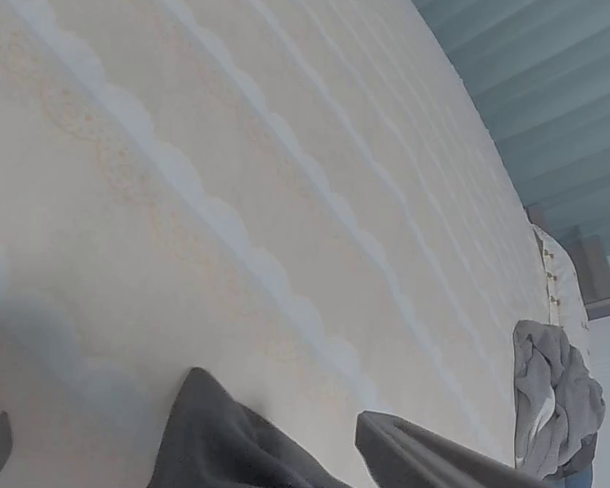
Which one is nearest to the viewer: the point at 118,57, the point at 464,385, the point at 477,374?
the point at 118,57

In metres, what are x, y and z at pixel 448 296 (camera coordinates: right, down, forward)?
(0.127, 0.045, 0.336)

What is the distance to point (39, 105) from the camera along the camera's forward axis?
9.4cm

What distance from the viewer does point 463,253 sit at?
1.363ft

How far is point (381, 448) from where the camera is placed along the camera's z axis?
0.09 metres

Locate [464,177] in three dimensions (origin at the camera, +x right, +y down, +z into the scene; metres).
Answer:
(0.229, -0.091, 0.543)

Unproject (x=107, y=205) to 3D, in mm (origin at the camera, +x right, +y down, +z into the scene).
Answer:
(-61, -12, 106)

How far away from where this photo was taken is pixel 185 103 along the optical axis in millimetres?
147

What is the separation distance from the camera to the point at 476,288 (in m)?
0.42

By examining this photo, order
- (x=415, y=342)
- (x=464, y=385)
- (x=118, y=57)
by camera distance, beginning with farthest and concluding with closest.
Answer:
(x=464, y=385)
(x=415, y=342)
(x=118, y=57)

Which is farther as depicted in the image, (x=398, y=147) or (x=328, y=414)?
(x=398, y=147)

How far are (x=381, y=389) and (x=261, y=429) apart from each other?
98mm

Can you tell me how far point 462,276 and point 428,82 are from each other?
338 millimetres

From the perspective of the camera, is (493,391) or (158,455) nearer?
(158,455)

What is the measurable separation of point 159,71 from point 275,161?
70 millimetres

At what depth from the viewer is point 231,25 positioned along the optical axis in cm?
19.3

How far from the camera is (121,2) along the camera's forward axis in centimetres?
13.3

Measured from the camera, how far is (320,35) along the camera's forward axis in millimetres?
289

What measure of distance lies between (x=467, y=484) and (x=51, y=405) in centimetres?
9.7

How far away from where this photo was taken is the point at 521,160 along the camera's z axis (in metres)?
1.48

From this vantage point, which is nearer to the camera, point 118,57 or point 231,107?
point 118,57

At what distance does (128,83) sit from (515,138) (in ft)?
5.31
